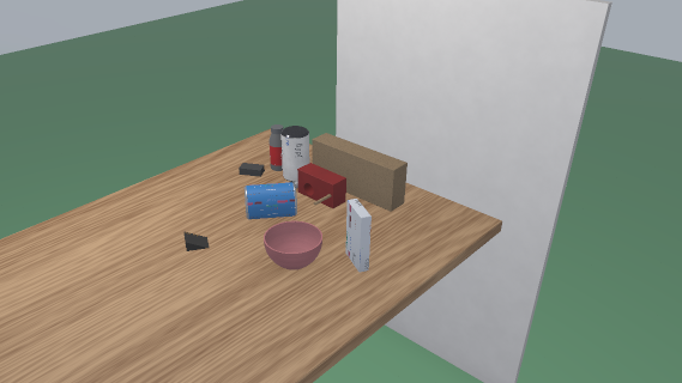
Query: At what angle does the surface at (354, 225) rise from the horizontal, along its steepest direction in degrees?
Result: 90
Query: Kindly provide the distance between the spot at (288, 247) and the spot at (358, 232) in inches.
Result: 6.6
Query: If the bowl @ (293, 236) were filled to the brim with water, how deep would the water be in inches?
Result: 2.2
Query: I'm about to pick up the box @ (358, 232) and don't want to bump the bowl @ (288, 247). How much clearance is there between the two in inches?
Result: 2.0
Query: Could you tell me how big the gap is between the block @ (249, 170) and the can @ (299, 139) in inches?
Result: 2.0
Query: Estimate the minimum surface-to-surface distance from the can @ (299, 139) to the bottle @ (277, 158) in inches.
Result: 0.5
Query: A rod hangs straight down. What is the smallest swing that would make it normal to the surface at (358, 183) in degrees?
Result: 90
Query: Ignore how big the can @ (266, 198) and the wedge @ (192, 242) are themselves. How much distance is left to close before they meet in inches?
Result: 3.8
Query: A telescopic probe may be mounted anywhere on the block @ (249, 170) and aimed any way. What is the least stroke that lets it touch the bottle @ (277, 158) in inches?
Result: 0.7
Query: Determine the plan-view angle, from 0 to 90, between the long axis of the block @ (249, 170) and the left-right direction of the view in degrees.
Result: 12
